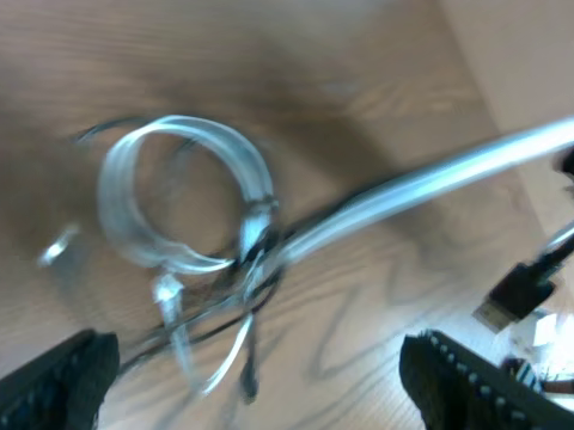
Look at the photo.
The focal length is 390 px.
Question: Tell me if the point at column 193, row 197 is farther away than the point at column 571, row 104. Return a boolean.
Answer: false

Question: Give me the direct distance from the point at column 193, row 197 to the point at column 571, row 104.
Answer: approximately 78.8 centimeters

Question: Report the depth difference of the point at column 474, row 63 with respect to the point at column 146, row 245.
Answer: approximately 57.8 centimeters

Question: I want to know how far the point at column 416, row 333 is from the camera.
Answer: approximately 45.3 centimeters

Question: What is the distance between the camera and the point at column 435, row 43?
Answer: approximately 77.6 centimeters

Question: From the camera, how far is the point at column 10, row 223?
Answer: approximately 22.1 centimeters

